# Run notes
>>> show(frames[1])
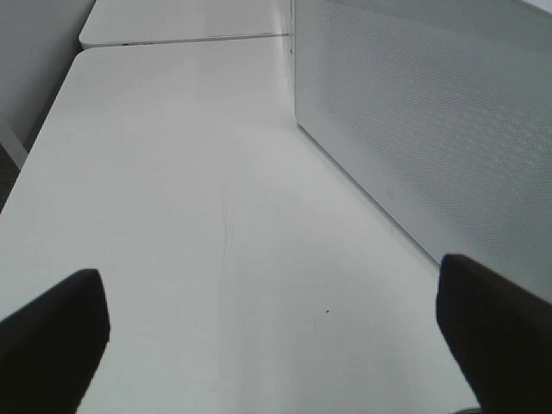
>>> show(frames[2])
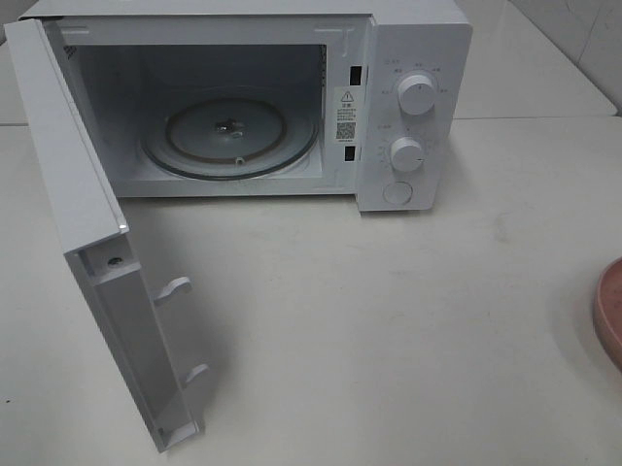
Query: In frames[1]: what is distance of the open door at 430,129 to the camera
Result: 34 cm
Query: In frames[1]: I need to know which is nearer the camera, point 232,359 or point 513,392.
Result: point 513,392
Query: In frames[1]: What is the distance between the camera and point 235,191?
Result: 48 cm
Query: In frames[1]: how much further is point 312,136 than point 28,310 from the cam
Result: 43 cm
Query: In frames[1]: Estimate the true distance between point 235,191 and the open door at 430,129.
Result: 23 cm
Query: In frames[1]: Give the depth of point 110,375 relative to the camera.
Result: 35 cm
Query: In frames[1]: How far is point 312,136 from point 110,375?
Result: 33 cm
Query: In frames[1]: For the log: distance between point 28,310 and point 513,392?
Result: 10 cm
